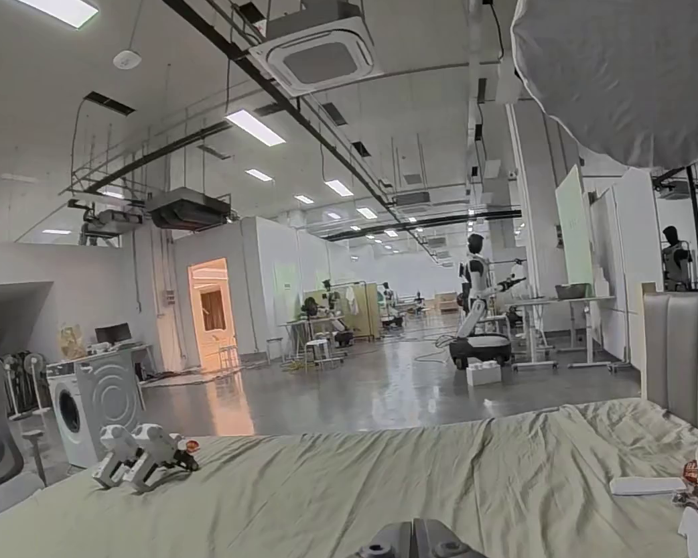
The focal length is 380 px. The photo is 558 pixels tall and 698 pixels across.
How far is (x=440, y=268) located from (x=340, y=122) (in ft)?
12.51

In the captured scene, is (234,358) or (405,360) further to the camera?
(234,358)

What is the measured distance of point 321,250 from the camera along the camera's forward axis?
8267 millimetres

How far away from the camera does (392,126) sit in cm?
796.9

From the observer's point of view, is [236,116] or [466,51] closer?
[236,116]

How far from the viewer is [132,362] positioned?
108.72 inches

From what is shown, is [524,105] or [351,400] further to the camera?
[524,105]

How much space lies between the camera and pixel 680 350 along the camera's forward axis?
71.7 centimetres

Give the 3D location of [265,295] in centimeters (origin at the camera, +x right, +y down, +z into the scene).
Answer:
(-163.3, 27.6, 741.4)

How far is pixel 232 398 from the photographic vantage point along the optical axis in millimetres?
4607

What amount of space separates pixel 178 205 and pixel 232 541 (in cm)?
718.3

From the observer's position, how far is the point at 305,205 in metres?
8.46

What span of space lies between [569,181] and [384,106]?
186.05 inches

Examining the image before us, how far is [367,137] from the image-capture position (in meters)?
8.39

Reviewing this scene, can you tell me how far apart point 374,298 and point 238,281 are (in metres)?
2.75

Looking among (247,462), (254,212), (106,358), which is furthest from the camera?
(254,212)

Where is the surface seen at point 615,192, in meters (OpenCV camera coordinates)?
(2.346, -0.914, 2.871)

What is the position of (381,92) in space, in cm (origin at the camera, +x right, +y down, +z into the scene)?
(49.2, -367.3, 702.0)

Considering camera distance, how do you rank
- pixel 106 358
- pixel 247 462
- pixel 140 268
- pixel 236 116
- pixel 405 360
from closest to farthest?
pixel 247 462 → pixel 106 358 → pixel 236 116 → pixel 405 360 → pixel 140 268

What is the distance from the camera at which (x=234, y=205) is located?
827.8 centimetres

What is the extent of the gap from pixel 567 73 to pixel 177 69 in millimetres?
6366

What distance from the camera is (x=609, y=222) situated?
125.40 inches

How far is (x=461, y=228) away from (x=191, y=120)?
5.69m
